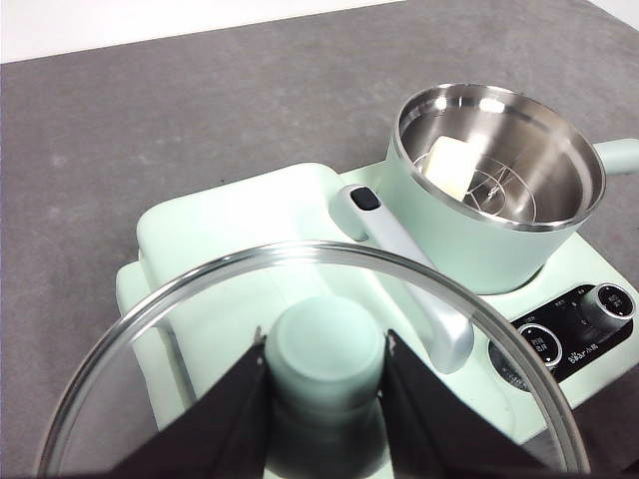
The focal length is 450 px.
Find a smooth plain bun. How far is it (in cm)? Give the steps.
Position in the image: (449, 168)
Edge pixels: (429, 152), (472, 177)
Size in the image = √((472 − 429)² + (177 − 152)²) = 50 px
Real size ≈ 3.9 cm
Distance from the camera = focal length × real size / size in the image = 450 × 3.9 / 50 = 35.1 cm
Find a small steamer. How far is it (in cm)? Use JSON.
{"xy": [496, 184], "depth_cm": 39.6}
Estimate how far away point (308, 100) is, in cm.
57.9
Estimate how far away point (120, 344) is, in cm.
15.2
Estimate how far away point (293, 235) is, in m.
0.331
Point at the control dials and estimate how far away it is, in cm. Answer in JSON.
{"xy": [604, 307], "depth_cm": 34.3}
